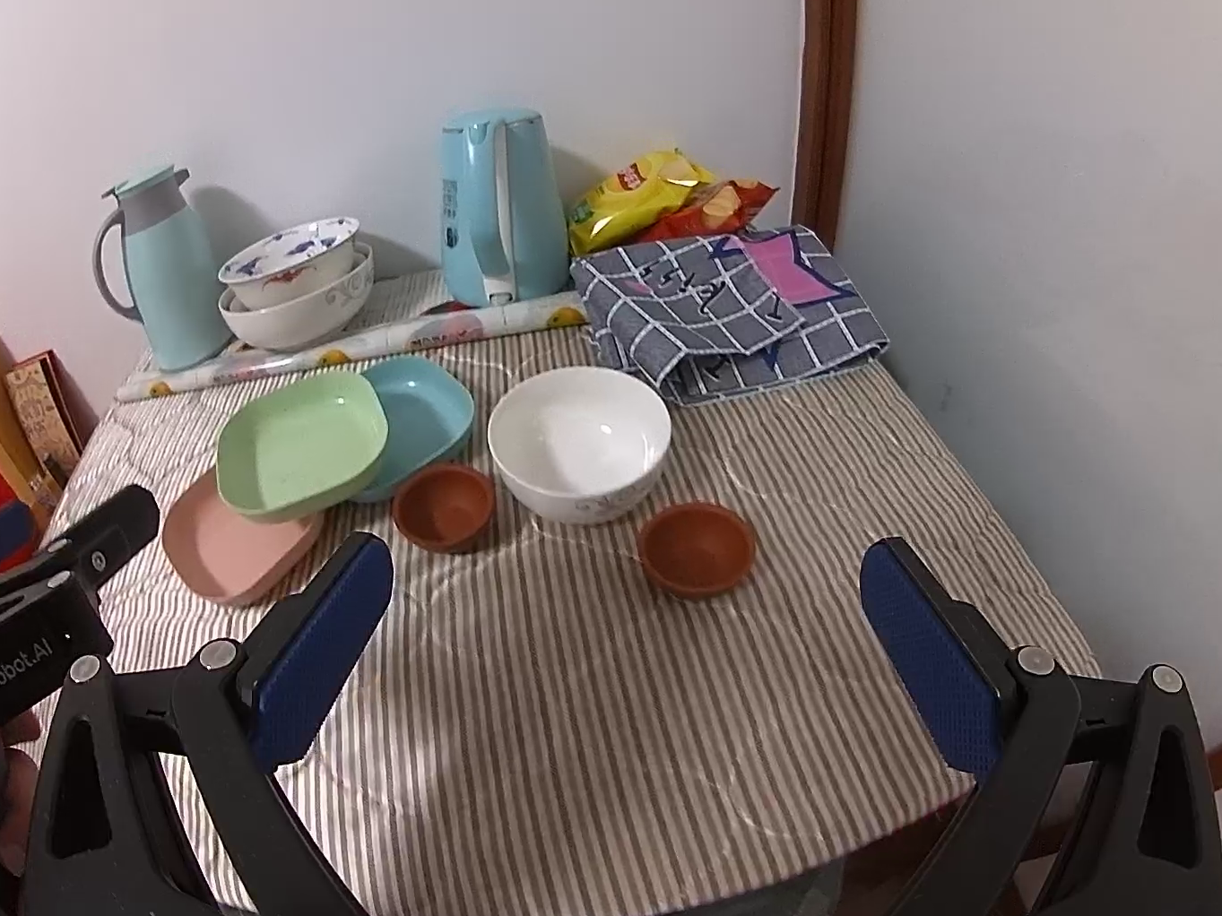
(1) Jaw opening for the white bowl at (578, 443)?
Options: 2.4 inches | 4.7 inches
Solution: 4.7 inches
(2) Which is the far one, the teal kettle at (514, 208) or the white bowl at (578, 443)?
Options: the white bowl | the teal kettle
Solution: the teal kettle
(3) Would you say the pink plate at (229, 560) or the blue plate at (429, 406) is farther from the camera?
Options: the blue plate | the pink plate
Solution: the blue plate
